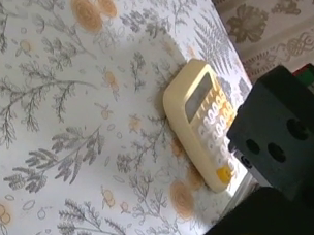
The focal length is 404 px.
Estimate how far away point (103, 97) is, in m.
0.359
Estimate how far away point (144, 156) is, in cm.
37.7
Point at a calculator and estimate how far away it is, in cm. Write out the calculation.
Position in the image: (199, 124)
Edges: (178, 73), (232, 178)
Size in pixels = √((232 − 178)² + (178 − 73)²) = 118 px
True size ≈ 13.2 cm
Depth = focal length × true size ÷ size in pixels = 404 × 13.2 ÷ 118 = 45.2 cm
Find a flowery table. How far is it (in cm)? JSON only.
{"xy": [59, 18], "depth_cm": 34.8}
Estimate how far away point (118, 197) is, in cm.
33.1
